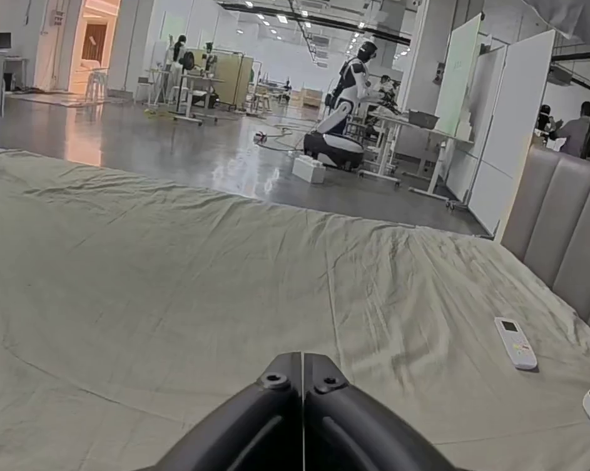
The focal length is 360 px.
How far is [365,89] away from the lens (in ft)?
12.628

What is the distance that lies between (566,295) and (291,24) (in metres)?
7.182

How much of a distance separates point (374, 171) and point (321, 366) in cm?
433.5

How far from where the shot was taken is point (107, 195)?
0.840 metres

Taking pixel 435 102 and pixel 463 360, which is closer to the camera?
pixel 463 360

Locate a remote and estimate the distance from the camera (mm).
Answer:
(516, 341), 548 mm

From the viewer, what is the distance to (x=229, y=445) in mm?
66

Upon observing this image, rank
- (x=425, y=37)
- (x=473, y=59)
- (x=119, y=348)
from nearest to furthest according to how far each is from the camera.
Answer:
(x=119, y=348)
(x=473, y=59)
(x=425, y=37)

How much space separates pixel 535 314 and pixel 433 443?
0.477 meters

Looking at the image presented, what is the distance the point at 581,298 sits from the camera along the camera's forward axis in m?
0.651

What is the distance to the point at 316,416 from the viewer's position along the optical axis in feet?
0.271

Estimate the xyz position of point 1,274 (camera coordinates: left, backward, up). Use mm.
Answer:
(471, -445, -73)

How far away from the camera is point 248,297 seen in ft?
1.899

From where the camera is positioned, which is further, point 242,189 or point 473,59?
point 473,59

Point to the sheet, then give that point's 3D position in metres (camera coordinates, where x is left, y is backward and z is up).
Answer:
(94, 295), at (0.303, -0.481, -0.096)

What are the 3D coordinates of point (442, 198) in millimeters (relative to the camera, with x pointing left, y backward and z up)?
(-1630, -3708, 389)

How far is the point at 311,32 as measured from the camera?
6337mm

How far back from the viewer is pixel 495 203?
2.708 meters

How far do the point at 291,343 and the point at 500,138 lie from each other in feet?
10.308
